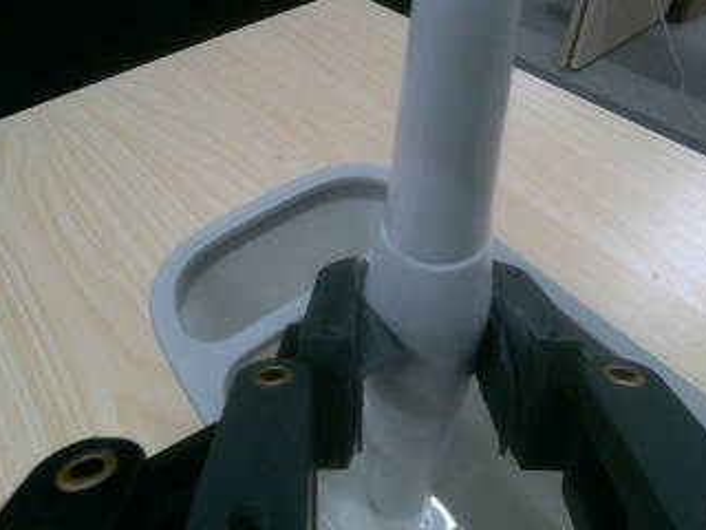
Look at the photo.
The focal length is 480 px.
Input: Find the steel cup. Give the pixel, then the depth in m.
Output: I can't answer that: there isn't a steel cup in the photo.
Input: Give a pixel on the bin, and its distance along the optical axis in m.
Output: [195, 332], 0.114 metres
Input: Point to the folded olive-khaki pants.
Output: I can't tell, because I don't see any folded olive-khaki pants.
